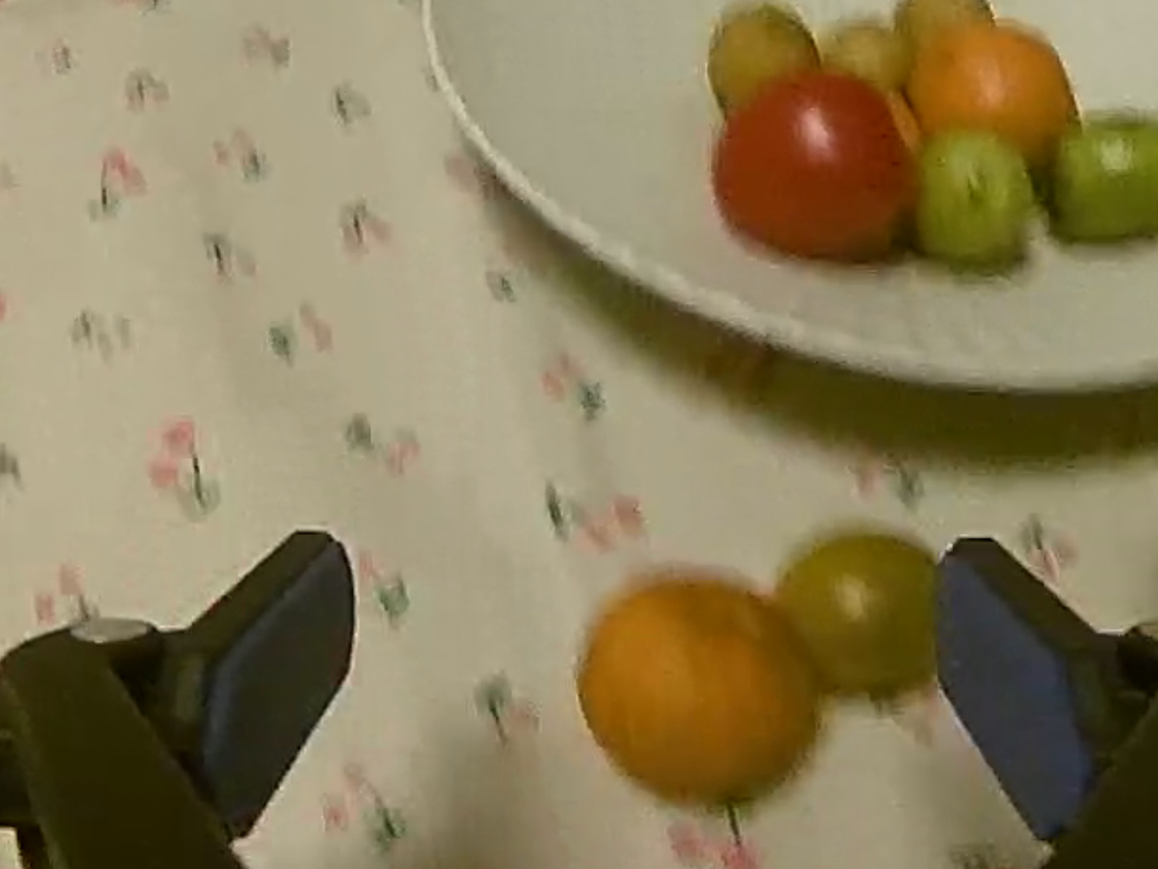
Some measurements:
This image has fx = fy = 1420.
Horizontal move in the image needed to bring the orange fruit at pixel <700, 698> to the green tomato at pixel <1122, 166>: right.
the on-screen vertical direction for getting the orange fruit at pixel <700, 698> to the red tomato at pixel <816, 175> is up
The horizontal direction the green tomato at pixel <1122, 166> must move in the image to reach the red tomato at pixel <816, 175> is left.
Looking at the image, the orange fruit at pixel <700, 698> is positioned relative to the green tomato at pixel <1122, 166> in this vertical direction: down.
